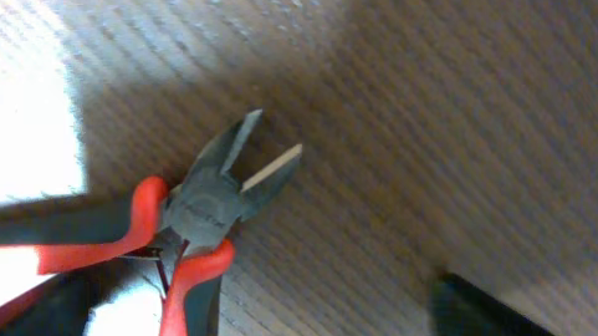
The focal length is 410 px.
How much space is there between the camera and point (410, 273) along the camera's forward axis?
0.328 feet

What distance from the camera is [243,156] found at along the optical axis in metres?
0.086

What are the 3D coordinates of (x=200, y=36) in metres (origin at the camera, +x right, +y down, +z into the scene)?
(-0.019, -0.026, 0.077)

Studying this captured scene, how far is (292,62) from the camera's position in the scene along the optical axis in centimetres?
8.0

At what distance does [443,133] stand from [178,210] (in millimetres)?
58

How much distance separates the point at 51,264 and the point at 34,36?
47mm

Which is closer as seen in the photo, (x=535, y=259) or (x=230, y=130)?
(x=230, y=130)

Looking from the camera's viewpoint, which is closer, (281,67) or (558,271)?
(281,67)

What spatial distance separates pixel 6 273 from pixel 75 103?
1.55 inches

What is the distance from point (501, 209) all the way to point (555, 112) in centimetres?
2.4

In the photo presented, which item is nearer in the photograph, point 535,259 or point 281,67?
point 281,67

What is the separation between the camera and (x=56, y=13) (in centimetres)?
7.3

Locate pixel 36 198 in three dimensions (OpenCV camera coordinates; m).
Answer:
(-0.059, 0.007, 0.086)

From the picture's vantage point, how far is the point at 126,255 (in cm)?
8.8

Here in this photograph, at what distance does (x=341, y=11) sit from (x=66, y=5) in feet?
0.175

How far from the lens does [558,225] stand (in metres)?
0.098

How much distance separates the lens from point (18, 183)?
84 millimetres

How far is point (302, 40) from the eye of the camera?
0.079 metres

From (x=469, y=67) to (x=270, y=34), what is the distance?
0.134 feet

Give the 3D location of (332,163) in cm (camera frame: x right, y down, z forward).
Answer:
(0.7, -0.1, 8.9)

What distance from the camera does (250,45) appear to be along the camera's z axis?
0.079 meters
